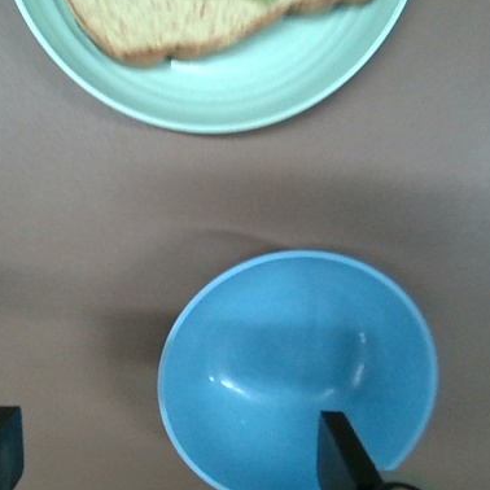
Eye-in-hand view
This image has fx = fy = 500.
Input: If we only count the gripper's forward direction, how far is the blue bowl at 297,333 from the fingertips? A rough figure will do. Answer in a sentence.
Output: Looking down the gripper's axis, the fingertips are behind the blue bowl at 297,333 by 0.12m.
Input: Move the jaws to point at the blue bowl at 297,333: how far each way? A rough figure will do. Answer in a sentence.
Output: Relative to where the gripper currently aims, the blue bowl at 297,333 lies 0.06m to the right and 0.00m up.
